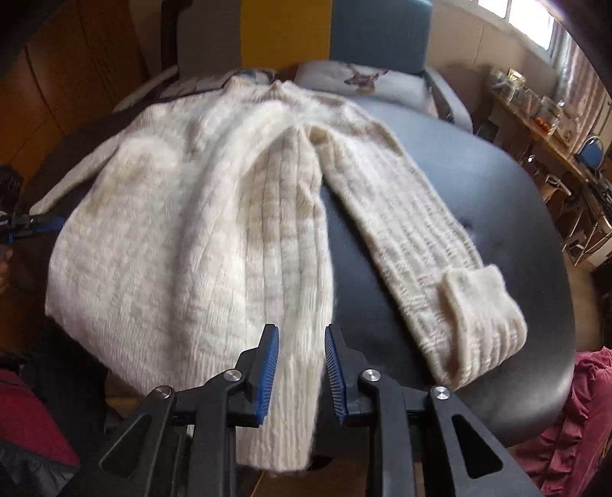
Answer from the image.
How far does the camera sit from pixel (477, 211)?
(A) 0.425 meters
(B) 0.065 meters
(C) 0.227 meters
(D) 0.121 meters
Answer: C
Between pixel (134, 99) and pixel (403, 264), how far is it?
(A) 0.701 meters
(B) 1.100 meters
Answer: B
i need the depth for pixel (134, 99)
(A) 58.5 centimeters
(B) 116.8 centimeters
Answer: A
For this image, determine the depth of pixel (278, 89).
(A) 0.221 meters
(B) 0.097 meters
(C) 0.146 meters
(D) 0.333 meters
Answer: D
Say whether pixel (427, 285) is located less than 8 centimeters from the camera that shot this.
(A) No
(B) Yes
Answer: A
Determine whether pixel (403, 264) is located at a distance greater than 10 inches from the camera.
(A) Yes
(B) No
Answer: B
